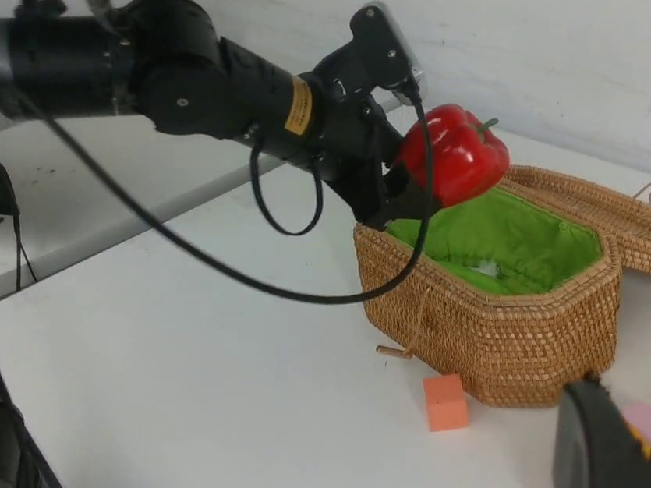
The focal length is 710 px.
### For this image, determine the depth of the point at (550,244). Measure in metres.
~0.714 metres

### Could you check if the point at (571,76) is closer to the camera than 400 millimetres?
no

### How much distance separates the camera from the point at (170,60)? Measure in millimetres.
~420 millimetres

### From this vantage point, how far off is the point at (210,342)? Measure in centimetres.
~82.6 centimetres

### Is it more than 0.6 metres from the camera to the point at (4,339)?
yes

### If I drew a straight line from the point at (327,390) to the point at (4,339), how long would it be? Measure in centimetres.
~45.2 centimetres

